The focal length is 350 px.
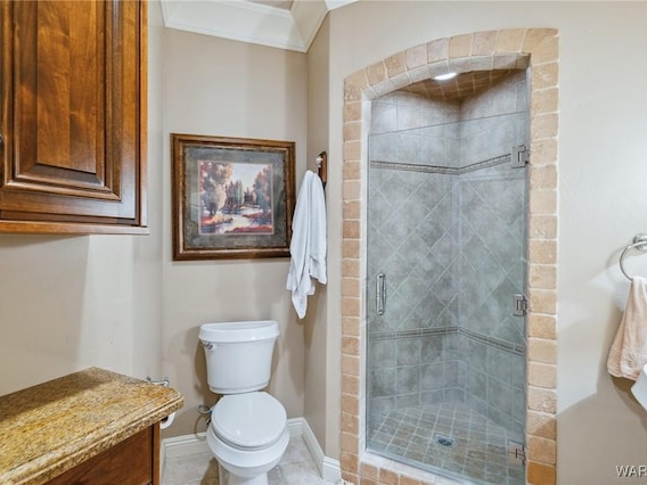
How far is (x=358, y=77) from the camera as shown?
6.20ft

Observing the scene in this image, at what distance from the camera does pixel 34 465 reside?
638 millimetres

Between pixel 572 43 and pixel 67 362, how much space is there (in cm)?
225

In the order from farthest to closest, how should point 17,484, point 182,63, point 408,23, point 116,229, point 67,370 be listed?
point 182,63, point 408,23, point 67,370, point 116,229, point 17,484

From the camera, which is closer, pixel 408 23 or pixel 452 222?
pixel 408 23

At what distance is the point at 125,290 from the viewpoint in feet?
4.28

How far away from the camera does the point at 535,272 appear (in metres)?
1.55

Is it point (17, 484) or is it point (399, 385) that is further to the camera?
point (399, 385)

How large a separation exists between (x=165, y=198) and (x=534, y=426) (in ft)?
7.46

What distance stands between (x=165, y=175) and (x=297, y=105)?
1.00 m

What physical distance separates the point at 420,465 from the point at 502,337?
89 cm

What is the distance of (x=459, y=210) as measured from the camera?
2630mm

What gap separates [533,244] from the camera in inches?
61.2

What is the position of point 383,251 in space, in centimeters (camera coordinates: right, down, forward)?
(37, 5, 220)

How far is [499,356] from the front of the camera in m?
2.29

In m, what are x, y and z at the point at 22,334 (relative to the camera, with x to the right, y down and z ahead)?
(-0.84, 0.26, 0.95)

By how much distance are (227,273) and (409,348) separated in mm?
1409

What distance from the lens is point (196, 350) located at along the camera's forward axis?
2220 millimetres

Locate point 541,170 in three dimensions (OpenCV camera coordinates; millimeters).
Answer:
(945, -314, 1535)

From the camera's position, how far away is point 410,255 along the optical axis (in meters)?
2.48

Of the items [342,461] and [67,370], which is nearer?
[67,370]

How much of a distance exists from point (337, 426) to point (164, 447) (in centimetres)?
111

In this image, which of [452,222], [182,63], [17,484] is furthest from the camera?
[452,222]
